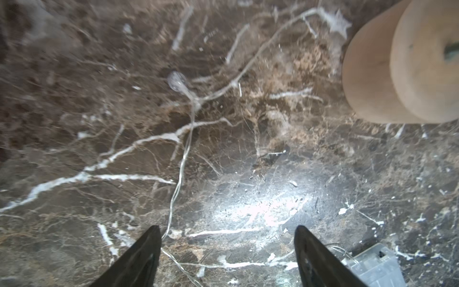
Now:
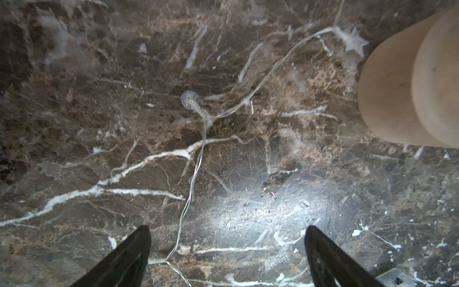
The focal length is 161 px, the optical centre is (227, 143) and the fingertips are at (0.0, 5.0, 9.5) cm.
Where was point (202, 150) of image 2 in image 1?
[191, 133]
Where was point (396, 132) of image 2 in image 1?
[378, 111]
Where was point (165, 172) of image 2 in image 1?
[154, 156]
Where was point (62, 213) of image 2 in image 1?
[48, 201]
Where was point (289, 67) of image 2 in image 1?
[276, 49]
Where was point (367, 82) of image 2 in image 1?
[351, 63]
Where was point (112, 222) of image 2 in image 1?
[101, 208]
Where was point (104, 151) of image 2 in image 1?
[90, 135]
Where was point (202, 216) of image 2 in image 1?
[193, 200]
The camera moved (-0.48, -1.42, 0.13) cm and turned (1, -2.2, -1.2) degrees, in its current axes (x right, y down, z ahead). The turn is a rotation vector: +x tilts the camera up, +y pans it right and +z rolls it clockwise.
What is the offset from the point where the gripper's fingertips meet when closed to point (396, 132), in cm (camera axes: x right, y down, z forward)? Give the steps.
Match in image 1: (378, 111)
Lens distortion: small, but non-square pixels can throw off triangulation
Depth by eye ≈ 14.8 cm
Right of the camera ≈ 15.7 cm
Down from the camera ≈ -0.9 cm
From the fingertips = (right, down, depth) - fingertips = (15.7, -0.9, 14.8) - (0.0, 5.0, 9.5) = (15.7, -5.9, 5.3) cm
Would closing now pinch that exact spot? no
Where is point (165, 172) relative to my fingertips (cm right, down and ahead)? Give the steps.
Match in image 1: (154, 156)
Lens distortion: small, but non-square pixels can throw off triangulation
Depth by eye ≈ 16.9 cm
Right of the camera = (x - centre x) * depth / focal length = (165 - 227) * 16.9 / 161 = -6.5 cm
Down from the camera = (y - centre y) * depth / focal length = (172 - 143) * 16.9 / 161 = 3.0 cm
From the fingertips = (right, down, depth) - fingertips = (-6.5, 3.0, 16.9) - (0.0, 5.0, 9.5) = (-6.5, -2.0, 7.4) cm
Would closing now pinch that exact spot? no
